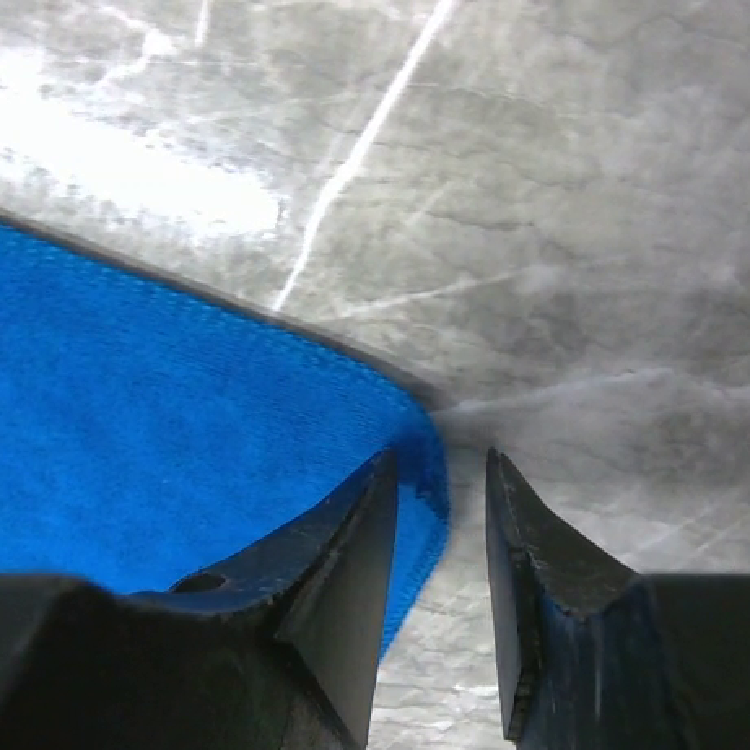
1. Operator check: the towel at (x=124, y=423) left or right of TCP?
left
